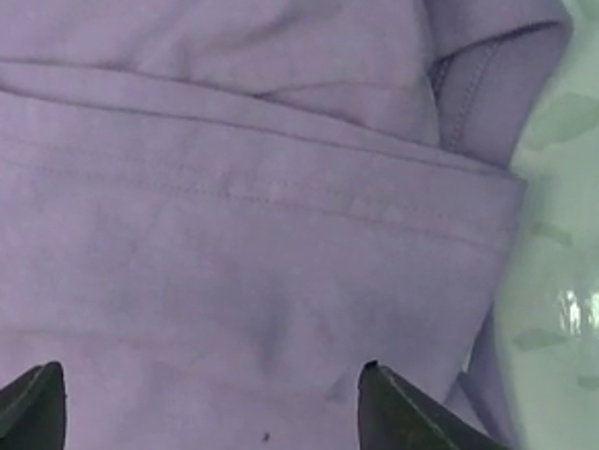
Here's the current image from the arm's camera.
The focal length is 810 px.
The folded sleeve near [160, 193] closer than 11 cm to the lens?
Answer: no
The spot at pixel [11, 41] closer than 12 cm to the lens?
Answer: no
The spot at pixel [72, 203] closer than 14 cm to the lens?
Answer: no
